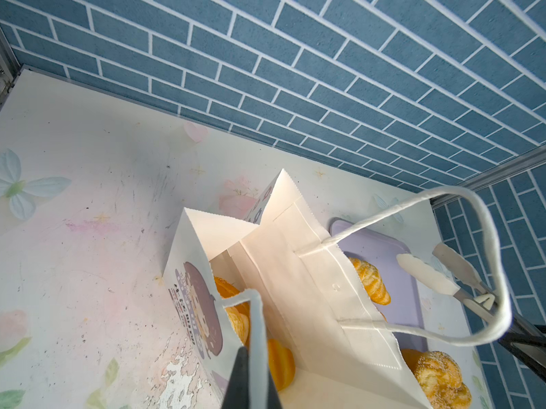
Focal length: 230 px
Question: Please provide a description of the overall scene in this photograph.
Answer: A white paper bag with looped handles stands open on a pale surface, with golden-brown items resembling bread or pastries inside it. More such items lie to the right, one of them on a light purple tray or board, near a gripper with pale fingertips. Blue brick-patterned walls with white lines border the surface.

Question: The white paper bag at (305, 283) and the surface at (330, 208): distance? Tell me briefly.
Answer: Looks like 16.8 inches.

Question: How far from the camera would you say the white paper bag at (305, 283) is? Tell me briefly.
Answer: Maybe 10.1 inches.

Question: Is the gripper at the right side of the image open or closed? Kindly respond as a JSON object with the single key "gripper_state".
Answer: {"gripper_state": "open"}

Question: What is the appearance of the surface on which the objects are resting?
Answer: The objects rest on a worn, whitish surface decorated with faded floral patterns.

